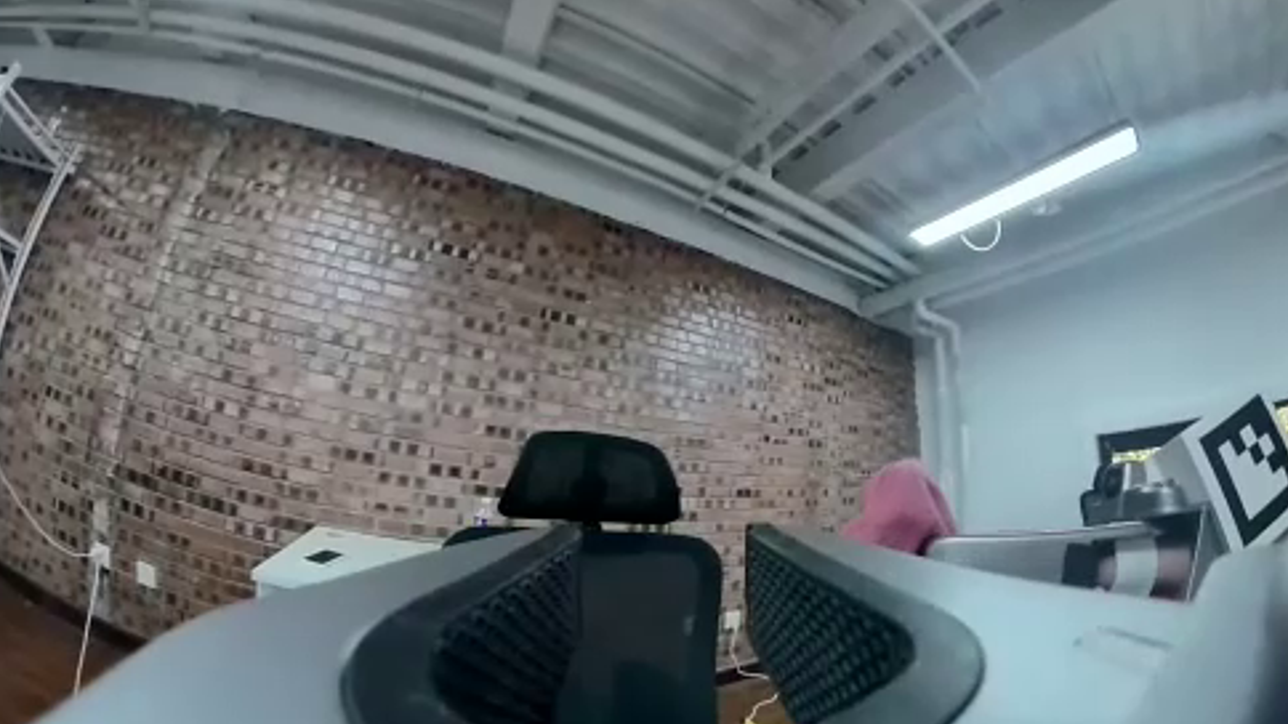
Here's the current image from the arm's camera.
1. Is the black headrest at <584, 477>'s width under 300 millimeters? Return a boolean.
true
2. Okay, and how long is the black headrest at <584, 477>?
300 millimeters
